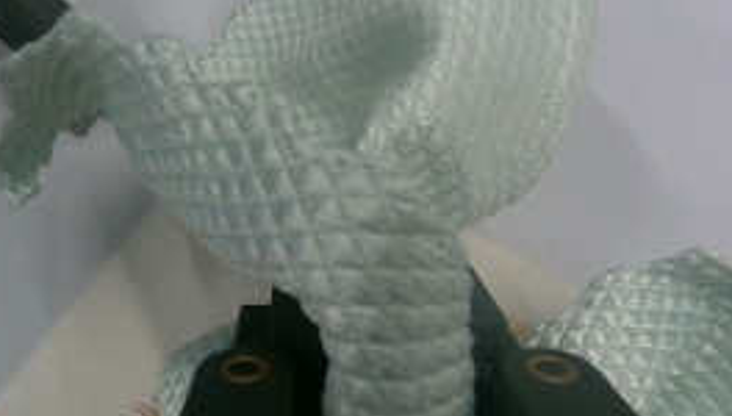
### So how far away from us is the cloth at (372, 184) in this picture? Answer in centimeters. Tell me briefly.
Maybe 6.7 cm.

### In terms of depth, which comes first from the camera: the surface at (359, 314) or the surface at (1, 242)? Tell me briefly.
The surface at (359, 314).

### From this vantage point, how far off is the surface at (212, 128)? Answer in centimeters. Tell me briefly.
Maybe 7.0 cm.

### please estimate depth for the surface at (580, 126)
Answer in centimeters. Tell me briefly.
Around 15.4 cm.

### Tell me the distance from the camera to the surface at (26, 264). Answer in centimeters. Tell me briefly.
Estimated at 12.9 cm.

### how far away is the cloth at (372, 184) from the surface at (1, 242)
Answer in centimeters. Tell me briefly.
Approximately 10.7 cm.

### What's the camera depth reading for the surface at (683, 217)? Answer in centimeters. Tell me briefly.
Around 14.3 cm.

